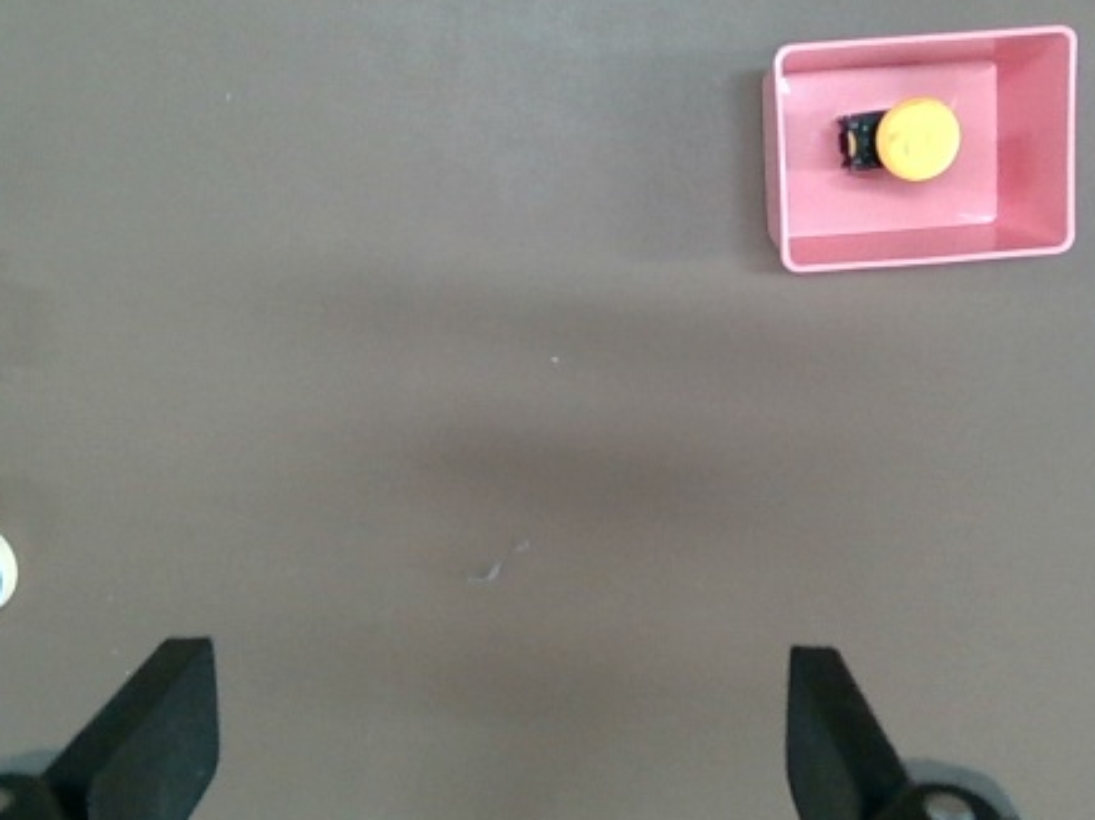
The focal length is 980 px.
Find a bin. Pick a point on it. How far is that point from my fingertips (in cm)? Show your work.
Where the fingertips would meet: at (511, 670), depth ≈ 16.4 cm
Bin: at (922, 247), depth ≈ 50.4 cm
Forward = object depth - fingertip depth = 50.4 - 16.4 = 34.0 cm
Right of the fingertips ≈ 19.1 cm
Down from the fingertips ≈ -9.5 cm
Total distance = √(forward² + right² + down²) = √(34.0² + 19.1² + (-9.5)²) = 40.1 cm
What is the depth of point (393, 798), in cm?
60.1
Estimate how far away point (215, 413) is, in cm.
55.8
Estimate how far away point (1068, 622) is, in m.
0.58
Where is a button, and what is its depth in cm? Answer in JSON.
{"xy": [920, 137], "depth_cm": 45.4}
